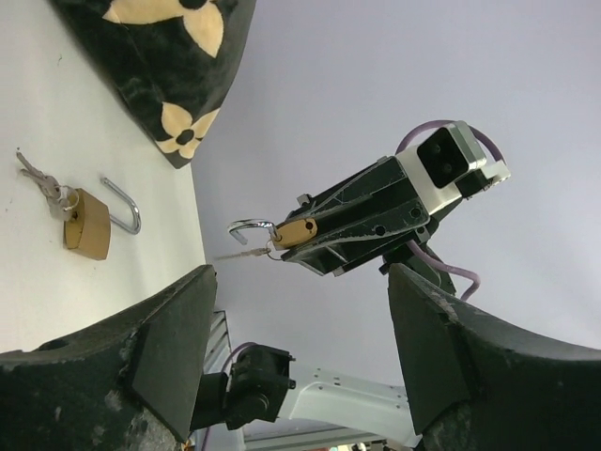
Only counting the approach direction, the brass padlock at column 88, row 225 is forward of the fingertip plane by five inches.
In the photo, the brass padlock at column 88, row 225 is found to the left of the gripper.
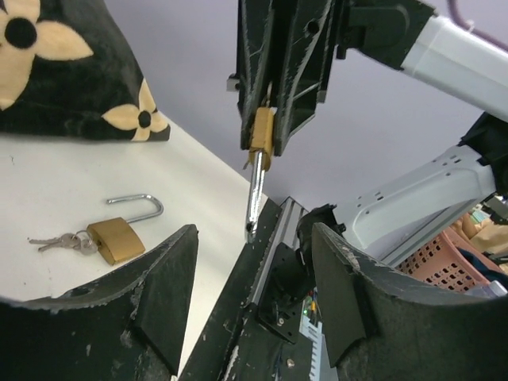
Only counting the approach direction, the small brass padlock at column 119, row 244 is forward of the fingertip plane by four inches.
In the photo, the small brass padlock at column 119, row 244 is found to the left of the gripper.
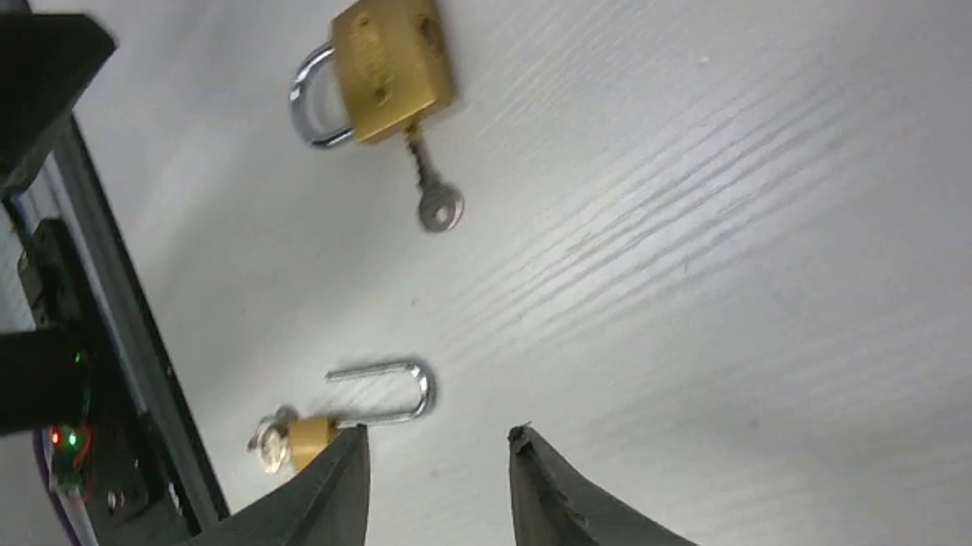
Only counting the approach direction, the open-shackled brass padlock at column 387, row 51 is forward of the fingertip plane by six inches.
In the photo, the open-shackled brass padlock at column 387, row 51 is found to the left of the gripper.
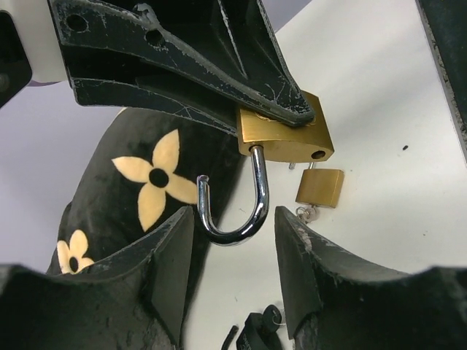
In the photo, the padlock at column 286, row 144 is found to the right of the gripper.
